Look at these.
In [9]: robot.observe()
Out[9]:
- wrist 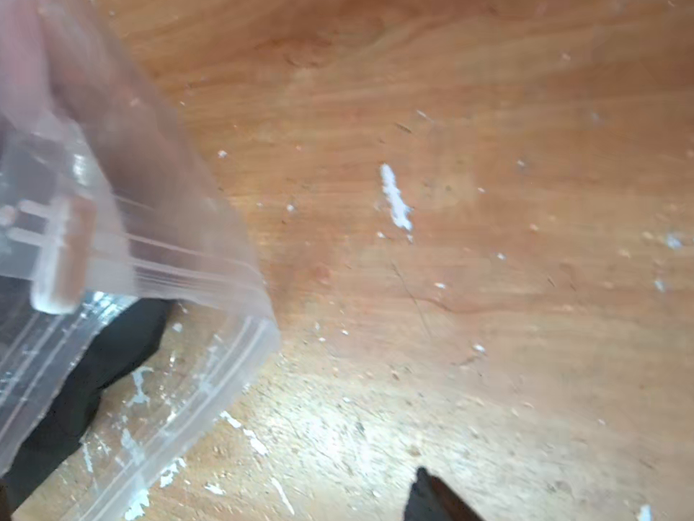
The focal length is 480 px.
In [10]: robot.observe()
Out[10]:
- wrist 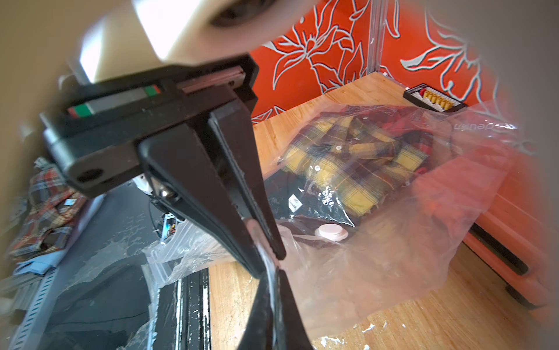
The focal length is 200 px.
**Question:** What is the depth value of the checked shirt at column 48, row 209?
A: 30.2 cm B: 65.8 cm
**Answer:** B: 65.8 cm

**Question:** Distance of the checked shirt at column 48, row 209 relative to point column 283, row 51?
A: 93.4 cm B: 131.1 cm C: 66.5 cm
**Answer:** A: 93.4 cm

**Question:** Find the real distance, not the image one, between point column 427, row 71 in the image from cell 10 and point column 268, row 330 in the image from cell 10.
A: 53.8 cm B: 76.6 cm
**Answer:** B: 76.6 cm

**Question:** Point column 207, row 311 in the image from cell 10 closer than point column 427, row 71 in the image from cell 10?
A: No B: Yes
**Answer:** B: Yes

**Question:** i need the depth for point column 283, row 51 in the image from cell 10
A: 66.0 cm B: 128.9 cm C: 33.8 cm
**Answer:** A: 66.0 cm

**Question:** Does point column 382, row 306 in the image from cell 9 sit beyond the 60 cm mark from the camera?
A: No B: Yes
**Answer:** A: No

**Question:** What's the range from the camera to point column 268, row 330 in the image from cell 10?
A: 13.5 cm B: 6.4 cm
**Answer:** B: 6.4 cm

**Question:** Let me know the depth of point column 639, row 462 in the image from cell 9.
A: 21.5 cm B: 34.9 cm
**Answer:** A: 21.5 cm

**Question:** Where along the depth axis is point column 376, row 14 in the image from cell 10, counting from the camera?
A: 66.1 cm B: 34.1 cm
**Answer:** A: 66.1 cm

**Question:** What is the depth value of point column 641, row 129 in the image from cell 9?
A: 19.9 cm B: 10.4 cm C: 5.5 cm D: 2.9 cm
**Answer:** A: 19.9 cm

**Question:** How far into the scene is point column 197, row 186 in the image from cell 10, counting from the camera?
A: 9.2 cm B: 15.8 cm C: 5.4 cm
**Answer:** A: 9.2 cm

